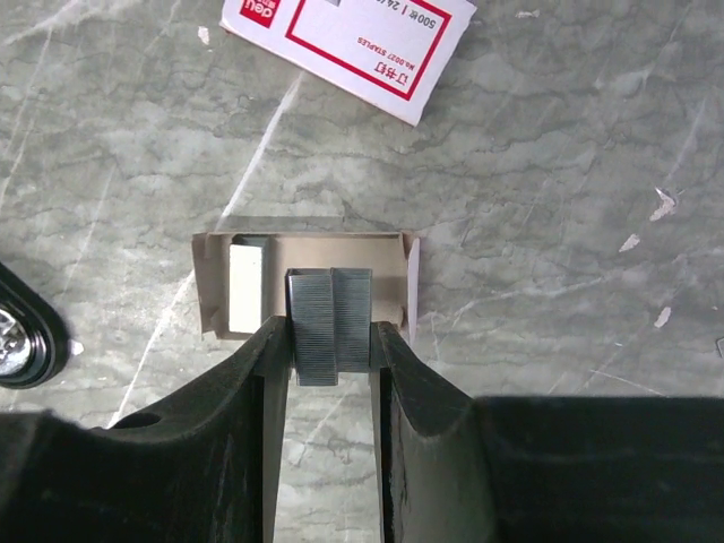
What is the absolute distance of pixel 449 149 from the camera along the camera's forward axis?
0.544 feet

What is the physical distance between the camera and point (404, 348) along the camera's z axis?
114mm

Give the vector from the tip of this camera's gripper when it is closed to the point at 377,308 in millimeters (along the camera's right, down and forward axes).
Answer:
(14, -4, 33)

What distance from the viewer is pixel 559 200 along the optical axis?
169 mm

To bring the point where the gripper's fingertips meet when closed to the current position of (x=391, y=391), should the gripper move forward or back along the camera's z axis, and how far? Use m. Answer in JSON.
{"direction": "back", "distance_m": 0.060}

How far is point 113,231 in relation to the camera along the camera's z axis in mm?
180

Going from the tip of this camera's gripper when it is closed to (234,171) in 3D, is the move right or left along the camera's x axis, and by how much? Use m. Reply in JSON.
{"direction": "left", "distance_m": 0.036}

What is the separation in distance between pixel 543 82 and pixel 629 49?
1.08 inches

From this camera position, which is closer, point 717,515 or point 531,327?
point 717,515

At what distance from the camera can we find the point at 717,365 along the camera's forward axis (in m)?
0.184

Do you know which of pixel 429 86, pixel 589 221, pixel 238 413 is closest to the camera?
pixel 238 413

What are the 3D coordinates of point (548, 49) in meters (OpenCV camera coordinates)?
(0.059, -0.070, 0.155)

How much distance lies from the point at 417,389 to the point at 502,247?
0.324 ft

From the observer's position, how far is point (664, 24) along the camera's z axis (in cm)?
15.2

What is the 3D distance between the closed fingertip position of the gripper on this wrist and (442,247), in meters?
0.053

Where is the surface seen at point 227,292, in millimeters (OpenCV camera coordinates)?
(-50, 8, 183)

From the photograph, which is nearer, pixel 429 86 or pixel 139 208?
pixel 429 86

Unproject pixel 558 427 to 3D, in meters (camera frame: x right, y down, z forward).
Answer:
(0.013, 0.010, 0.033)

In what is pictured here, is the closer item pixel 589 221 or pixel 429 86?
pixel 429 86

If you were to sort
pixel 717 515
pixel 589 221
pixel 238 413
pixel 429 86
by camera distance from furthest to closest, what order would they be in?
pixel 589 221, pixel 429 86, pixel 238 413, pixel 717 515

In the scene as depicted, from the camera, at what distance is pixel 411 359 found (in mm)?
107

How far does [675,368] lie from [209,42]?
0.666 ft

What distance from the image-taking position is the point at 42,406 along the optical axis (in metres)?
0.204

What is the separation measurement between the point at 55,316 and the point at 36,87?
85mm

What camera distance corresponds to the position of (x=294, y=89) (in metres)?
0.162

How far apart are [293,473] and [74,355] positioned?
0.102m

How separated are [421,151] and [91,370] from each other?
157 millimetres
